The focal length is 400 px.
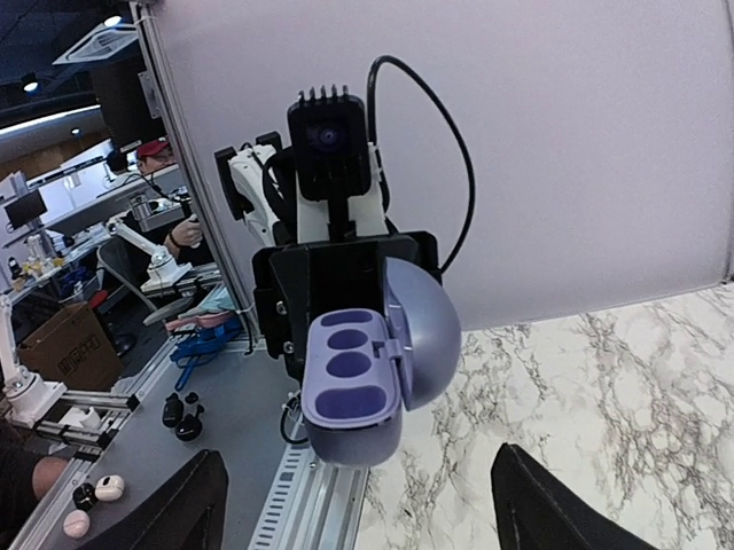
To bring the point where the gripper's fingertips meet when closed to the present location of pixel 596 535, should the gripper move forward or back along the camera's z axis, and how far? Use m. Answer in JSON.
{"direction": "back", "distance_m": 0.043}

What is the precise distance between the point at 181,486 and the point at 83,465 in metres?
0.728

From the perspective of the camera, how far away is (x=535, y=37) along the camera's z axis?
0.490 meters

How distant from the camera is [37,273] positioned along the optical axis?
236.5cm

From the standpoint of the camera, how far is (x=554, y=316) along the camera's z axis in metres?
0.686

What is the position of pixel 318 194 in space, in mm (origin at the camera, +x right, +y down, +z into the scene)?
(-20, -40, 197)

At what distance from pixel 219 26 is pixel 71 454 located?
0.843 metres

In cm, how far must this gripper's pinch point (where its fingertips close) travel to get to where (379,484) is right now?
39.3

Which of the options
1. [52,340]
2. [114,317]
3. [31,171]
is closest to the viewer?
[52,340]

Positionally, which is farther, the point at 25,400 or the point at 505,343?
the point at 25,400

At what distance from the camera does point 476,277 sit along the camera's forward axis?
69.0cm

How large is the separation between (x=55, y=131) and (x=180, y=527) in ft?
17.516

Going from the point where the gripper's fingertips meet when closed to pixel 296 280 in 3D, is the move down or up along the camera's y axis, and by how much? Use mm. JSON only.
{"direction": "up", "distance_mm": 48}

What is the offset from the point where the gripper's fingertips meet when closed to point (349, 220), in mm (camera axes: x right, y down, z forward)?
(-5, -78, 109)

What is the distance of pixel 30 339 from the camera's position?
1.928 meters

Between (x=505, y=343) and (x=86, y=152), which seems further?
(x=86, y=152)

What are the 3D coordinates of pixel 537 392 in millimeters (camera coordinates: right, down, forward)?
(247, 165, 489)

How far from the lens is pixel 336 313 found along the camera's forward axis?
0.433ft

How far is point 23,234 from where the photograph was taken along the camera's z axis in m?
2.403

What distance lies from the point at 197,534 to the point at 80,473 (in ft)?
2.313

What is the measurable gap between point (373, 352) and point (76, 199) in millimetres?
4307

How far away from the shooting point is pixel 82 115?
3.836 metres

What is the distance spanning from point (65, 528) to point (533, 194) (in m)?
0.917

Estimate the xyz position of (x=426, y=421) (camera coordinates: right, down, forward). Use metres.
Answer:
(0.093, 0.201, 0.505)

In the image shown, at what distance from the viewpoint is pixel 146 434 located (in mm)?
597

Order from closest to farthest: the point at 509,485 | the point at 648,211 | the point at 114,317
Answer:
the point at 509,485 → the point at 648,211 → the point at 114,317

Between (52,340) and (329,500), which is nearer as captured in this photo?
(329,500)
